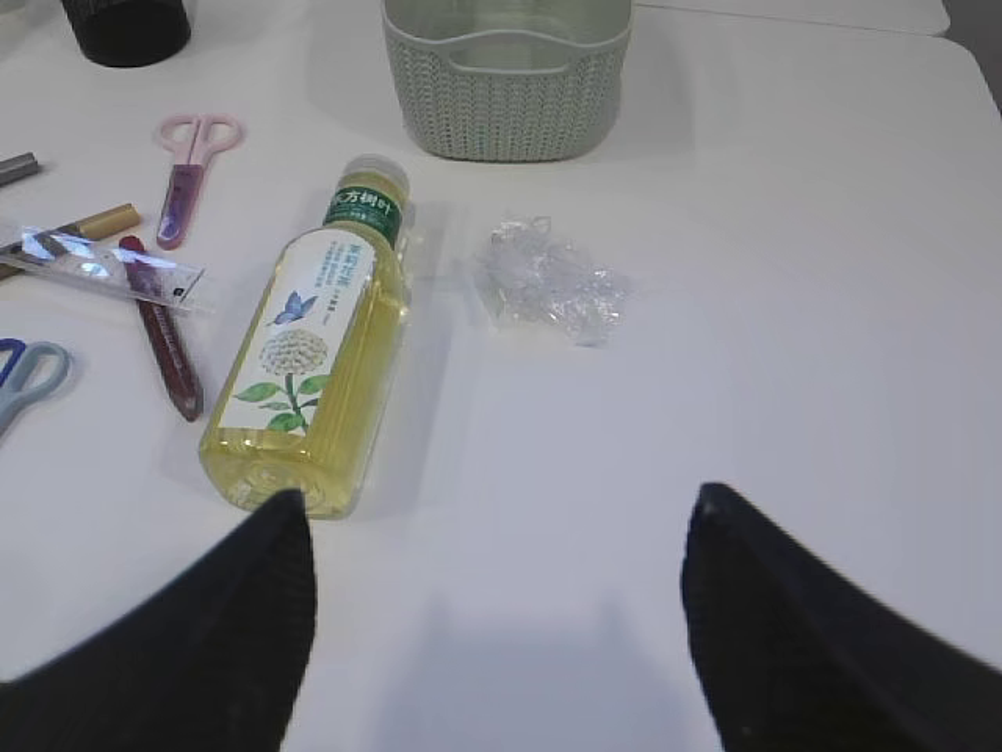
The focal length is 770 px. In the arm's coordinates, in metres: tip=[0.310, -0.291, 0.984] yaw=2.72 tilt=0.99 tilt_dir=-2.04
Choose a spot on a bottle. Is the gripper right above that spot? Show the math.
Bottle: pixel (298, 414)
Where the gripper would land: (455, 709)
Error right in the image ≈ -0.068 m
Error up in the image ≈ 0.104 m
Image right, in the arm's axes = (cos(yaw), sin(yaw)) = (cos(2.72), sin(2.72)) = (-0.912, 0.409)
Image up, in the arm's axes = (-sin(yaw), cos(yaw)) = (-0.409, -0.912)
Move = error right · image right + error up · image up = -0.068 · (-0.912, 0.409) + 0.104 · (-0.409, -0.912) = (0.019, -0.123) m
Goal = tip + move = (0.310, -0.291) + (0.019, -0.123) = (0.329, -0.414) m
Length of the move = √(0.019² + (-0.123)²) = 0.124 m
Lined up (within 0.02 m)? 0.124 ≥ 0.02, so no
